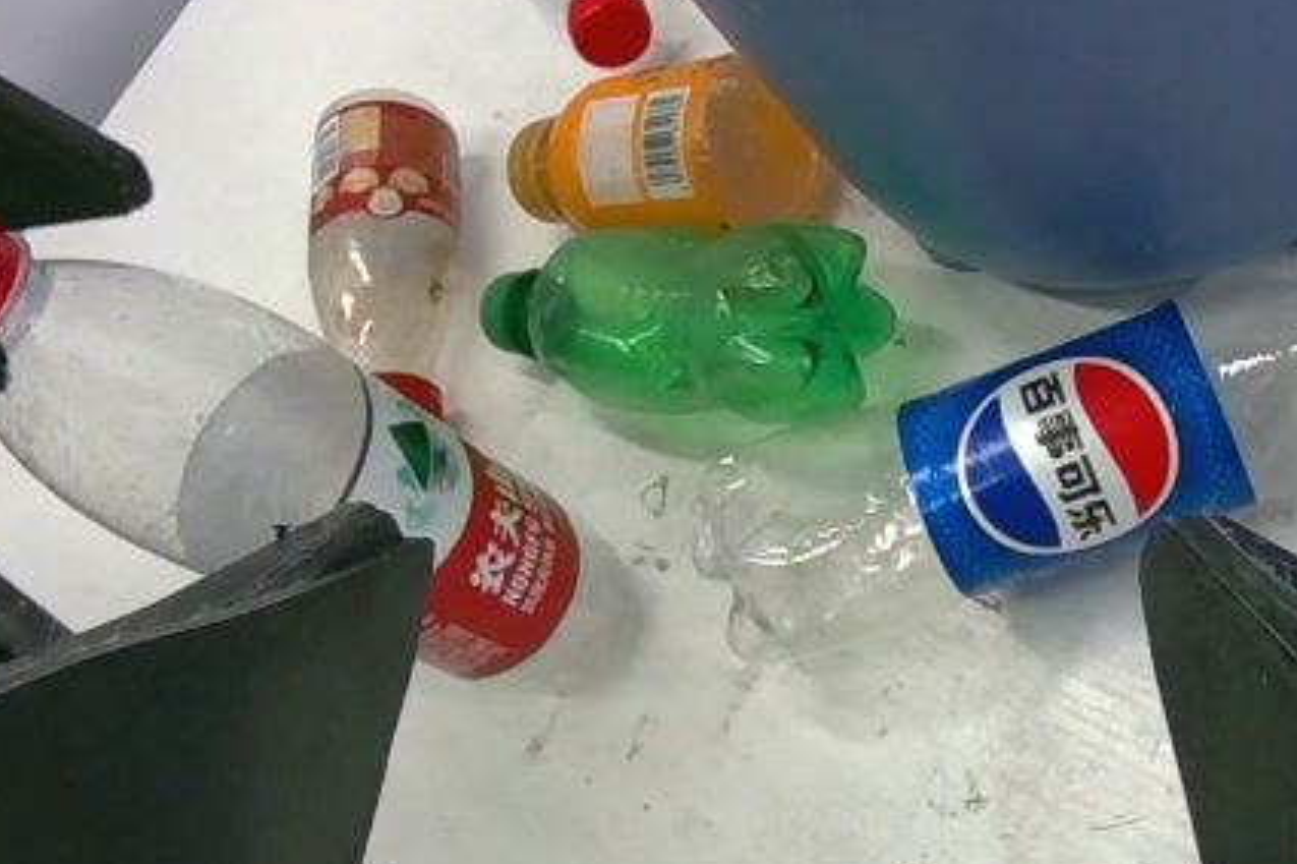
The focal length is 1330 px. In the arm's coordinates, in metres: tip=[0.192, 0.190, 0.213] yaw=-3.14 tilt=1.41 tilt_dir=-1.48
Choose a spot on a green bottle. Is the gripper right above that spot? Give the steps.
Green bottle: pixel (675, 319)
Going straight down, the gripper lands at: (1188, 849)
Error right in the image ~ -0.119 m
Error up in the image ~ 0.151 m
Image right, in the arm's axes = (cos(yaw), sin(yaw)) = (cos(-3.14), sin(-3.14)) = (-1.000, -0.002)
Image up, in the arm's axes = (-sin(yaw), cos(yaw)) = (0.002, -1.000)
Move = error right * image right + error up * image up = -0.119 * (-1.000, -0.002) + 0.151 * (0.002, -1.000) = (0.119, -0.151) m
New position = tip + move = (0.192, 0.190) + (0.119, -0.151) = (0.311, 0.039) m
Distance to move = sqrt(0.119**2 + (-0.151)**2) = 0.192 m
Lined up (within 0.02 m)? 0.192 >= 0.02, so no
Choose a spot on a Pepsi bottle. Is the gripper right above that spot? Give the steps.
Pepsi bottle: pixel (1268, 395)
Going straight down, the gripper lands at: (1188, 849)
Error right in the image ~ 0.041 m
Error up in the image ~ 0.092 m
Image right, in the arm's axes = (cos(yaw), sin(yaw)) = (cos(-3.14), sin(-3.14)) = (-1.000, -0.002)
Image up, in the arm's axes = (-sin(yaw), cos(yaw)) = (0.002, -1.000)
Move = error right * image right + error up * image up = 0.041 * (-1.000, -0.002) + 0.092 * (0.002, -1.000) = (-0.041, -0.092) m
New position = tip + move = (0.192, 0.190) + (-0.041, -0.092) = (0.151, 0.098) m
Distance to move = sqrt((-0.041)**2 + (-0.092)**2) = 0.101 m
Lined up (within 0.02 m)? 0.101 >= 0.02, so no
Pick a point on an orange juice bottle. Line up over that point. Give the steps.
Orange juice bottle: pixel (675, 145)
Going straight down, the gripper lands at: (1188, 849)
Error right in the image ~ -0.118 m
Error up in the image ~ 0.210 m
Image right, in the arm's axes = (cos(yaw), sin(yaw)) = (cos(-3.14), sin(-3.14)) = (-1.000, -0.002)
Image up, in the arm's axes = (-sin(yaw), cos(yaw)) = (0.002, -1.000)
Move = error right * image right + error up * image up = -0.118 * (-1.000, -0.002) + 0.210 * (0.002, -1.000) = (0.118, -0.210) m
New position = tip + move = (0.192, 0.190) + (0.118, -0.210) = (0.310, -0.020) m
Distance to move = sqrt(0.118**2 + (-0.210)**2) = 0.241 m
Lined up before the move (within 0.02 m)? 0.241 >= 0.02, so no
